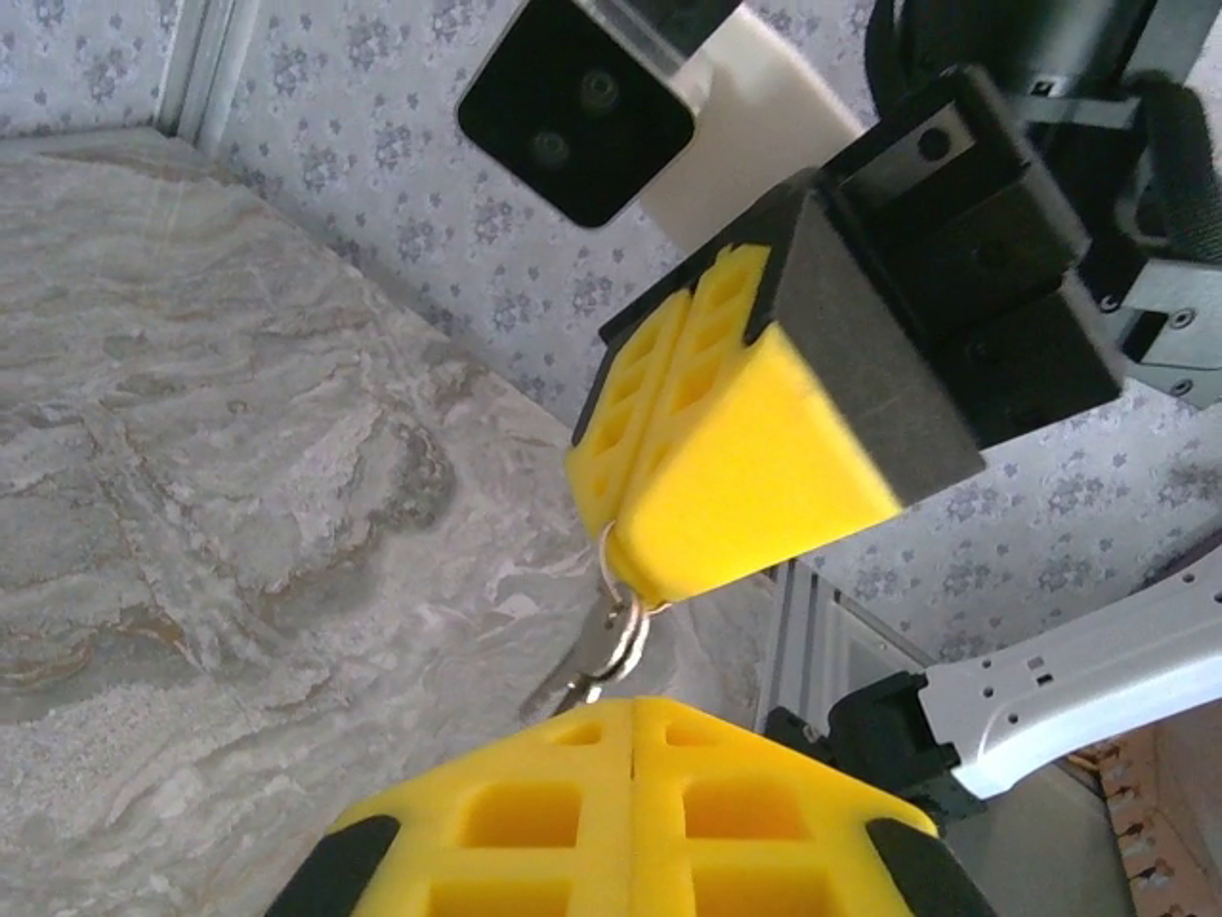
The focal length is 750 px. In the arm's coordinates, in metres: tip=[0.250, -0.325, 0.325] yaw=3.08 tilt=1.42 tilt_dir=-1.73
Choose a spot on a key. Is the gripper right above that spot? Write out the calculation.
Key: pixel (608, 640)
Spot straight below the gripper: below the picture
Offset right in the picture ≈ -0.001 m
Offset up in the picture ≈ 0.019 m
Picture right, in the arm's axes = (cos(yaw), sin(yaw)) = (cos(3.08), sin(3.08)) = (-0.998, 0.062)
Picture up, in the arm's axes = (-sin(yaw), cos(yaw)) = (-0.062, -0.998)
Move = offset right × picture right + offset up × picture up = -0.001 × (-0.998, 0.062) + 0.019 × (-0.062, -0.998) = (0.000, -0.019) m
Goal = tip + move = (0.250, -0.325) + (0.000, -0.019) = (0.250, -0.344) m
Distance to move = √(0.000² + (-0.019)²) = 0.019 m
Lined up (within 0.02 m)? 0.019 < 0.02, so yes
